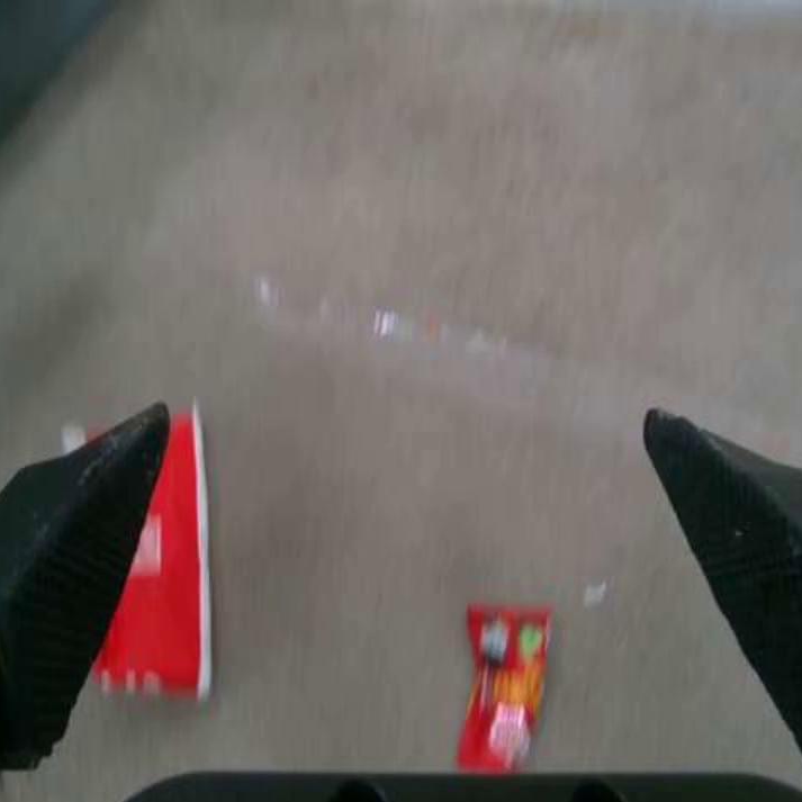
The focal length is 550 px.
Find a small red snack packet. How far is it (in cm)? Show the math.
Location: (505, 703)
Opposite edges: (472, 687), (544, 692)
Size in the image = √((544 − 472)² + (692 − 687)²) = 72 px
Physical size ≈ 4.0 cm
Distance = focal length × physical size / size in the image = 550 × 4.0 / 72 = 30.6 cm
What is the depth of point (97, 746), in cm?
32.2
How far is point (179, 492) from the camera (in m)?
0.374
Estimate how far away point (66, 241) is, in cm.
52.8
